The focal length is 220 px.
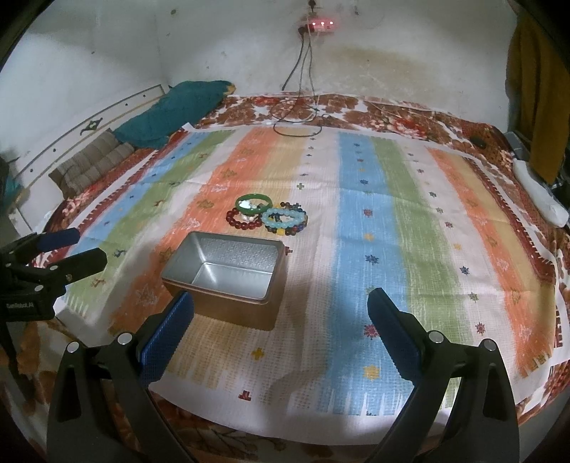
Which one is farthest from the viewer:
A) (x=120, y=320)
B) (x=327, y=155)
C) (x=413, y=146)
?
(x=413, y=146)

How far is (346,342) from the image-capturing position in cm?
23.5

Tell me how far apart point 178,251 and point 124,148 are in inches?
32.40

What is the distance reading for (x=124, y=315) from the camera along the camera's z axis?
0.25 meters

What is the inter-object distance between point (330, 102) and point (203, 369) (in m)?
1.09

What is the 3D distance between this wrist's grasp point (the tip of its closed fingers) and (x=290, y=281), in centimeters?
18.8

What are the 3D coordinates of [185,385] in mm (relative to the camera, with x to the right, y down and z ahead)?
(-116, 178, 191)

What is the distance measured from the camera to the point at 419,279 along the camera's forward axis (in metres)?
0.29

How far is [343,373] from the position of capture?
202 mm

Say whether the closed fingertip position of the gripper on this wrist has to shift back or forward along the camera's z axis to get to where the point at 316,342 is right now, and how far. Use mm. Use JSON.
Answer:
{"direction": "forward", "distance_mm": 95}

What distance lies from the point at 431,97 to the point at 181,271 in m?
1.28

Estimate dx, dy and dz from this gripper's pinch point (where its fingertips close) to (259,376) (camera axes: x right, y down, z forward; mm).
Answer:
(-29, 123, 75)

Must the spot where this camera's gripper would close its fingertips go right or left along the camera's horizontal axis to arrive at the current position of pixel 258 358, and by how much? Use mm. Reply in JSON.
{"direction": "left", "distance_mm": 32}

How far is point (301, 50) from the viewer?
2.665 feet

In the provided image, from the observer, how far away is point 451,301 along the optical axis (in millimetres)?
255

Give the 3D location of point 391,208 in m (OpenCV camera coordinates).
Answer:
(0.221, -0.050, 0.413)

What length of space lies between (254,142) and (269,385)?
2.192 feet

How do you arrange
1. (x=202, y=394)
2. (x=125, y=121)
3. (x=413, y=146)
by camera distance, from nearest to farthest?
(x=202, y=394)
(x=413, y=146)
(x=125, y=121)

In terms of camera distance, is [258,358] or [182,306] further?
[258,358]

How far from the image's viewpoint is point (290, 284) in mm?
310

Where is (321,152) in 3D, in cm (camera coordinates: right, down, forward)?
(10.8, -23.2, 59.9)

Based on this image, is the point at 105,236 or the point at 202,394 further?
the point at 105,236

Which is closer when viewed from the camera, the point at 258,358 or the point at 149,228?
the point at 258,358

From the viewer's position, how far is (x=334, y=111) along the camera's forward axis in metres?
0.85

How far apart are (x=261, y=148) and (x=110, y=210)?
48.9 centimetres

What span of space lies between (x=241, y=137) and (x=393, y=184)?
531 millimetres

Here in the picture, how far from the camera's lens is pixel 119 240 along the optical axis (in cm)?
38.1
